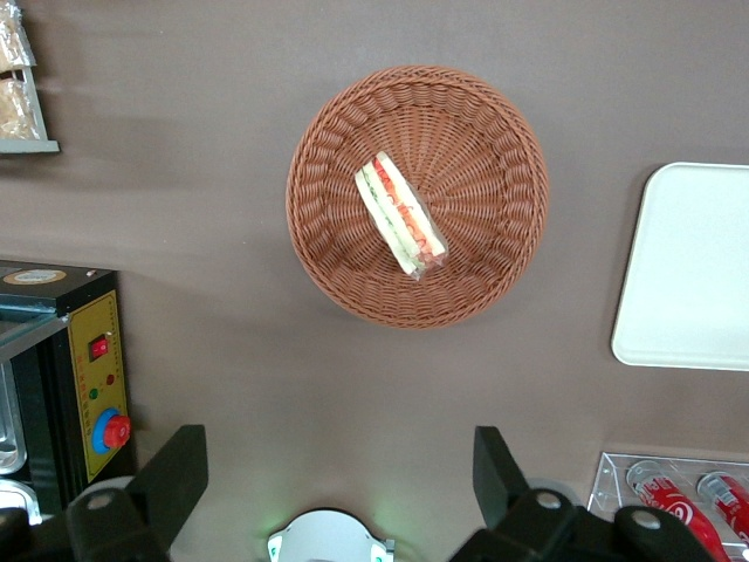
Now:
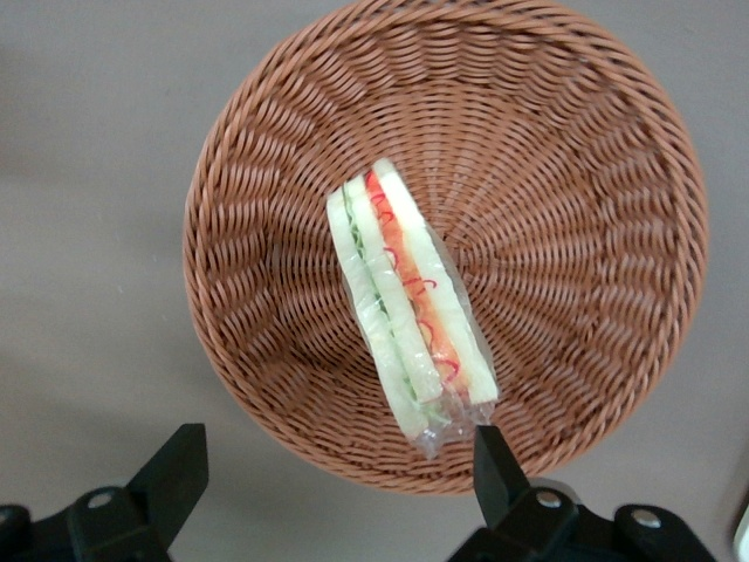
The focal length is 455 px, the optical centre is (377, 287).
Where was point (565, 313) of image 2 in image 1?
[490, 221]
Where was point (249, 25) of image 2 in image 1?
[302, 90]
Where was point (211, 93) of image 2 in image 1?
[285, 128]
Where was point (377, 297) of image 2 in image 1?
[386, 218]
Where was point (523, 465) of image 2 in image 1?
[475, 303]
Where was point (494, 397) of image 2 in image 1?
[444, 252]
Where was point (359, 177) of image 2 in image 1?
[370, 162]
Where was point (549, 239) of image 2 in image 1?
[474, 182]
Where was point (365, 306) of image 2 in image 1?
[381, 222]
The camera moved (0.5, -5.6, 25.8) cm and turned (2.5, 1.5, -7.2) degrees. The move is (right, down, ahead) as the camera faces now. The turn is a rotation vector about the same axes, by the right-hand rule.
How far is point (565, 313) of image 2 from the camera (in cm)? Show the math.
Same point in image 1: (490, 221)
Lens distortion: small
With the camera's turn undone = (490, 221) rotated by (-2.5, -1.5, 7.2) degrees = (483, 255)
Disparity in x = 483 - 565 = -82 px
Pixels from centre = 483 - 377 = 106 px
Depth = (focal length * move right - pixels from centre * move ahead) / disparity = (455 * 0.5 - 106 * 25.8) / (-82) = (227.5 - 2734.8) / (-82) = -2507.3 / (-82) = 30.6 cm
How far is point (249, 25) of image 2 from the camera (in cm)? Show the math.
Same point in image 1: (302, 90)
Lens distortion: small
With the camera's turn undone = (302, 90) rotated by (-2.5, -1.5, 7.2) degrees = (315, 104)
Disparity in y = 104 - 25 = 79 px
Pixels from centre = 104 - 287 = -183 px
Depth = (focal length * move down - pixels from centre * move ahead) / disparity = (455 * (-5.6) - (-183) * 25.8) / 79 = (-2548 - (-4721.4)) / 79 = 2173.4 / 79 = 27.5 cm
